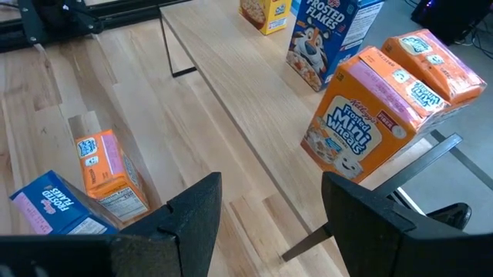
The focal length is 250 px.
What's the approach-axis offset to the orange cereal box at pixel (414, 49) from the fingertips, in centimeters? Approximately 11.2 cm.
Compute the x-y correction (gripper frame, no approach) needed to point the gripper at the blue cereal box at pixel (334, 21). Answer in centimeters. 7.5 cm right; 7.9 cm up.
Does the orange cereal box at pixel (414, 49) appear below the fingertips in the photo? No.
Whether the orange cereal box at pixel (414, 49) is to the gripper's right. Yes.
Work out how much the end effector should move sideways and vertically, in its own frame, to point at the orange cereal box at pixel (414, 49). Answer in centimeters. 11.8 cm right; 5.3 cm up.
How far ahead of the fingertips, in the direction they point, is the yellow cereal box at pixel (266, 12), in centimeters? Approximately 29.9 cm.
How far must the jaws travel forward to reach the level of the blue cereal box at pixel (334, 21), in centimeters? Approximately 18.8 cm.
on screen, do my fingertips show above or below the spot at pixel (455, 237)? Above.
